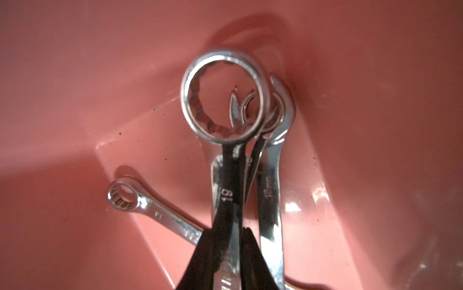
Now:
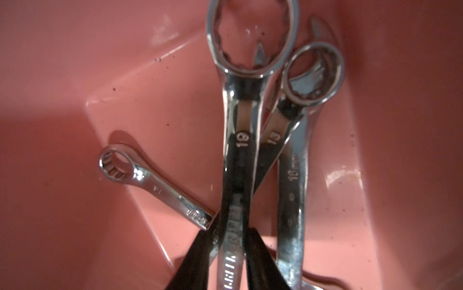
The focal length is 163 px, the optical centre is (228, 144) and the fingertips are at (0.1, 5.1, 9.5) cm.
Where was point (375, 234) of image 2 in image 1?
[347, 239]
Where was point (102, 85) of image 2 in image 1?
[109, 131]
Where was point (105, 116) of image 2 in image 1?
[112, 155]
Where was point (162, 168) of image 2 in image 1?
[162, 196]
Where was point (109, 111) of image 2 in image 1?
[115, 150]
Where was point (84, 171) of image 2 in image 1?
[94, 204]
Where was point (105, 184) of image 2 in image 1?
[112, 214]
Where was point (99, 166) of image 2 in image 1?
[107, 198]
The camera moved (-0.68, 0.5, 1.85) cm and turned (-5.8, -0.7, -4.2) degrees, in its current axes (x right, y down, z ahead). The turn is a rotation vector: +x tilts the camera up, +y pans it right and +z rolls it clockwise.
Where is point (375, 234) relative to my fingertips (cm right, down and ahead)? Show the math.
Same point in image 1: (347, 239)
Lens distortion: small
Without the rotation = (347, 239) rotated by (5.8, 0.7, 4.2) degrees = (337, 227)
Shift in x = 337 − 375 = -38 px
Pixels from centre = 337 − 228 = 109 px
Depth = (focal length × move right − pixels from centre × move ahead) / shift = (163 × (-0.68) − 109 × 1.85) / (-38) = (-110.84 − 201.65) / (-38) = -312.49 / (-38) = 8.2 cm
Right of the camera ≈ 7.5 cm
Down from the camera ≈ 4.3 cm
From the fingertips = (right, down, depth) − fingertips = (7.5, 4.3, 8.2) − (0.1, 5.1, 9.5) = (7.4, -0.8, -1.3) cm
Between the fingers? no
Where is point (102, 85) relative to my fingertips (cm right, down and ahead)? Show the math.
Same point in image 1: (109, 131)
Lens distortion: small, but non-square pixels can throw off triangulation
Depth by eye ≈ 8.5 cm
Right of the camera ≈ -6.6 cm
Down from the camera ≈ -2.9 cm
From the fingertips = (right, down, depth) − fingertips = (-6.6, -2.9, 8.5) − (0.1, 5.1, 9.5) = (-6.7, -8.0, -1.0) cm
Between the fingers? no
